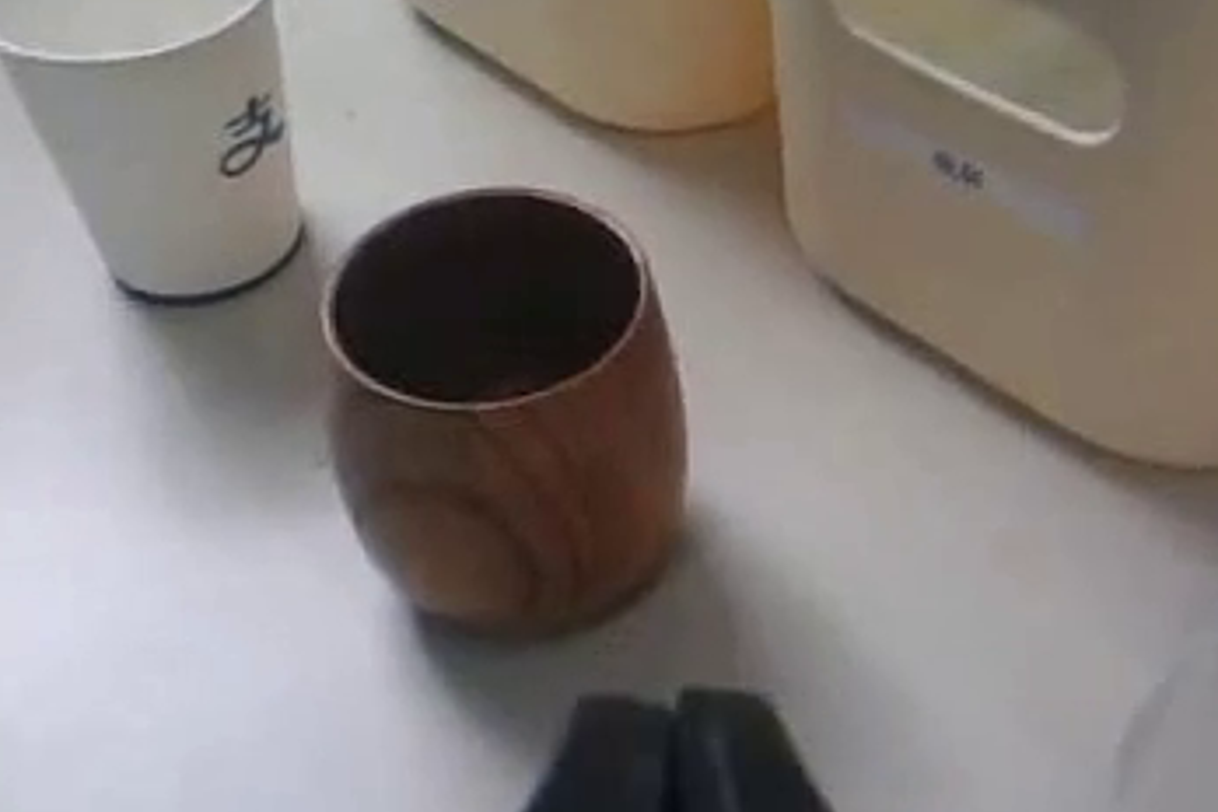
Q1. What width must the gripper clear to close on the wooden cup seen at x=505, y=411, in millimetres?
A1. 68

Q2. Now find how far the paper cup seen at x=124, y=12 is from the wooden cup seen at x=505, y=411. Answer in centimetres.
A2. 21

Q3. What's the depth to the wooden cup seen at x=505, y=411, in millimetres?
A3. 316

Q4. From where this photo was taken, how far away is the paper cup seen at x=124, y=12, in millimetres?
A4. 457

